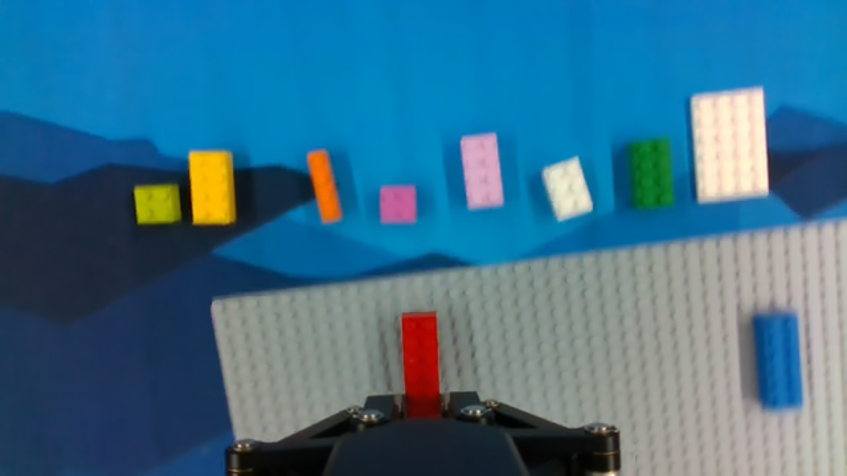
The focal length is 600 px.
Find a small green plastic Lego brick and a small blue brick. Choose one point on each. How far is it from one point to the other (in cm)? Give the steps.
Small green plastic Lego brick: pixel (156, 210), depth ≈ 27.2 cm
Small blue brick: pixel (774, 328), depth ≈ 27.8 cm
Gap across the image ≈ 28.9 cm
Depth gap = 27.8 − 27.2 = 0.6 cm
Distance = √(gap across the image² + depth gap²) = √(28.9² + 0.6²) = 28.9 cm
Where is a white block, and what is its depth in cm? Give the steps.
Position in the image: (728, 111)
Edge pixels: (726, 91), (734, 199)
Span in the image = √((734 − 726)² + (199 − 91)²) = 108 px
Actual span ≈ 5.0 cm
Depth = focal length × actual span ÷ span in the image = 600 × 5.0 ÷ 108 = 27.8 cm
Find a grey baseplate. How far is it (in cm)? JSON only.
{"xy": [596, 336], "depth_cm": 29.0}
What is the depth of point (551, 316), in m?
0.288
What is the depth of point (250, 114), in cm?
27.6
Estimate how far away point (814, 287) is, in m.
0.287
